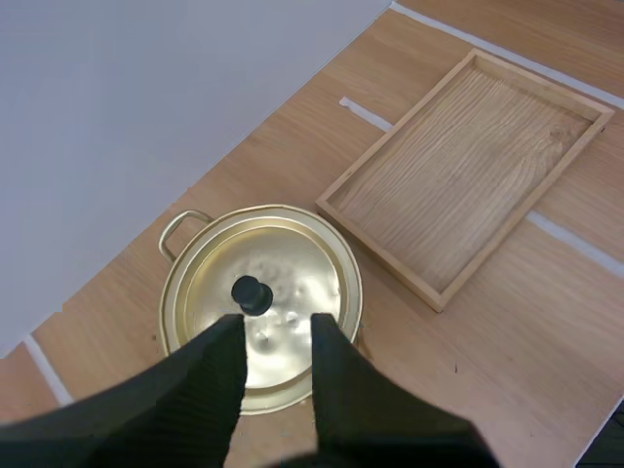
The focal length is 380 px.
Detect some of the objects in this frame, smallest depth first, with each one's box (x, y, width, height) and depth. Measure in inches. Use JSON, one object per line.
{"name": "gold metal pot", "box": [159, 205, 203, 209], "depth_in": 12.3}
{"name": "wooden tray", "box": [317, 50, 296, 262], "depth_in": 15.0}

